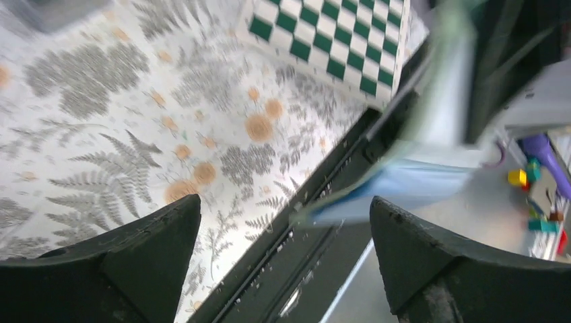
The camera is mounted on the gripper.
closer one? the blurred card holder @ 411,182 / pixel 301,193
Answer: blurred card holder @ 411,182
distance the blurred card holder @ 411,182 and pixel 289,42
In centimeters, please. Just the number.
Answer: 38.5
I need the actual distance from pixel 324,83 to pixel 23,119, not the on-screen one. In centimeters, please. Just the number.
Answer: 41.2
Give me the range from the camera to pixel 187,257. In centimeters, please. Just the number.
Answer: 13.1
